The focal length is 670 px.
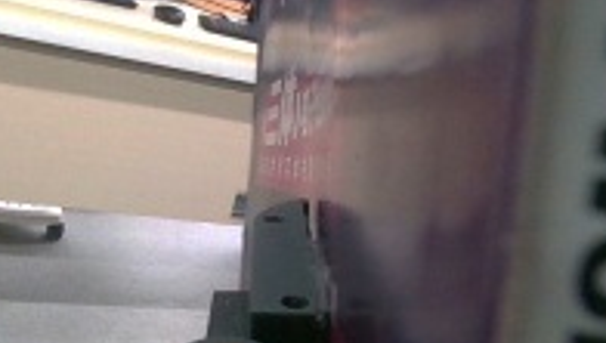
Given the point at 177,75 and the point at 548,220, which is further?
the point at 177,75

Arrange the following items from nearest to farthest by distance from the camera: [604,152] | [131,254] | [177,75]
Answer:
1. [604,152]
2. [177,75]
3. [131,254]

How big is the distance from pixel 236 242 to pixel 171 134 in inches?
33.56

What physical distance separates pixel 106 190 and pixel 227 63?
0.38m

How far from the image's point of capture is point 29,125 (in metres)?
1.31

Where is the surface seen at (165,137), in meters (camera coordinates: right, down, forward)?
(-0.296, -0.071, 1.434)

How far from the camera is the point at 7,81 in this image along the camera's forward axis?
4.165 feet

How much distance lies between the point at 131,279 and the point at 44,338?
1.210 feet

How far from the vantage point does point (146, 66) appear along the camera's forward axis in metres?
1.36

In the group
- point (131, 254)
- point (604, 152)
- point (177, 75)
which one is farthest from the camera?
point (131, 254)

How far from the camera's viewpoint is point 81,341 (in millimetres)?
1508

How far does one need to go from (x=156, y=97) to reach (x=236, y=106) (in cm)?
17.7

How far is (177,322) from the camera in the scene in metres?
1.69

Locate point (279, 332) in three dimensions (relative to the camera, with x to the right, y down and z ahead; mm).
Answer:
(-3, 21, 88)

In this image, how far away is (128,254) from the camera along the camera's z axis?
6.369 feet

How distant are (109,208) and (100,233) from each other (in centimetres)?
60.6

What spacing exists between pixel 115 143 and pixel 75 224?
2.382ft

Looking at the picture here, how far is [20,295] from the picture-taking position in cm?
159.3

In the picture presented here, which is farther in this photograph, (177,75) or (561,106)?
(177,75)

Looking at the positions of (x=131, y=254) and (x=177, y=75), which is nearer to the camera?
(x=177, y=75)

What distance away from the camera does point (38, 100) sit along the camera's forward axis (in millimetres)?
1305

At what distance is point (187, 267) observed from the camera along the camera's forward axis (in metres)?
1.97

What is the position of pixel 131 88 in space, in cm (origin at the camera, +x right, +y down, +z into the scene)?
(-35.1, -16.8, 136.5)
